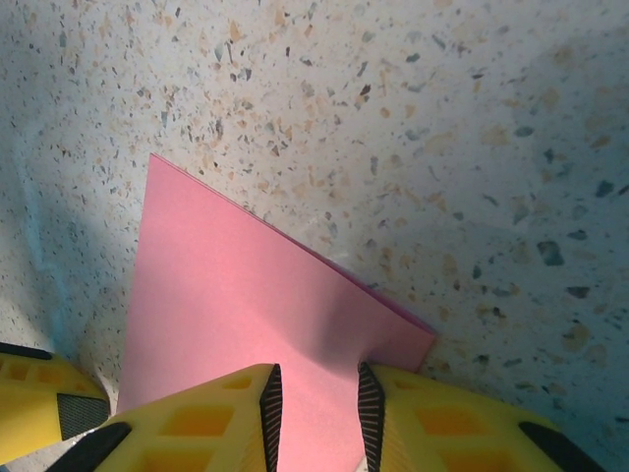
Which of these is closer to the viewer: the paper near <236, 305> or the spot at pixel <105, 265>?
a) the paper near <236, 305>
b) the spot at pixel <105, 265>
a
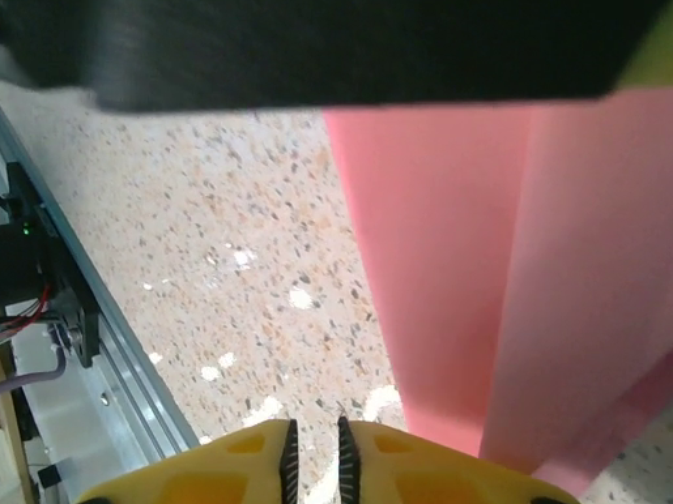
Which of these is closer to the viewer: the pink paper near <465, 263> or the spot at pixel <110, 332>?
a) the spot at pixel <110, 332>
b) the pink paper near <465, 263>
b
